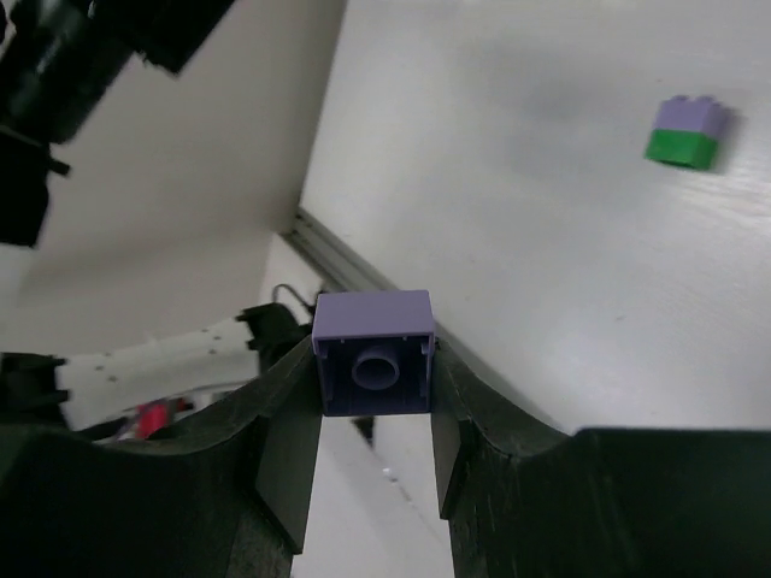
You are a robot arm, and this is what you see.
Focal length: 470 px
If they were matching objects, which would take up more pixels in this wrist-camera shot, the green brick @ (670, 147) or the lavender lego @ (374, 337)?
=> The lavender lego
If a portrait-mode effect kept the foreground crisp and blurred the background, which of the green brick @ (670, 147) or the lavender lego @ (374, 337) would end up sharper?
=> The lavender lego
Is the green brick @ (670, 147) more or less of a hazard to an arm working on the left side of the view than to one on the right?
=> Less
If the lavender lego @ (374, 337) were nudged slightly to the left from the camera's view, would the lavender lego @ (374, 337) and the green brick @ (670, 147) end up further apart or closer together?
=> Further apart
